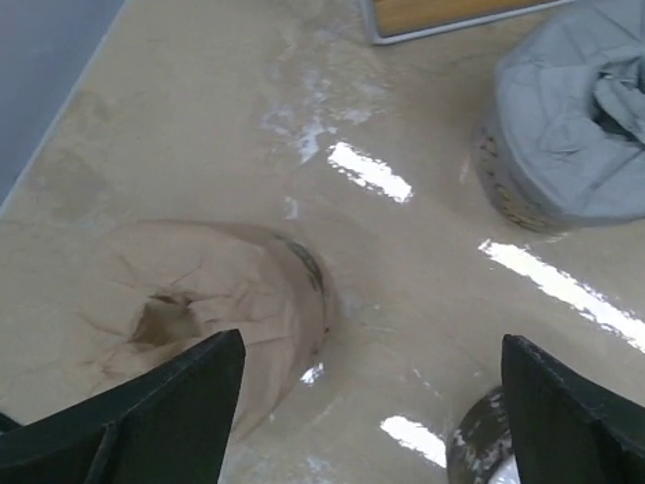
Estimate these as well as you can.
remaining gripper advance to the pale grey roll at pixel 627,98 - 5 inches
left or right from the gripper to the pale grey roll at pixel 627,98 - right
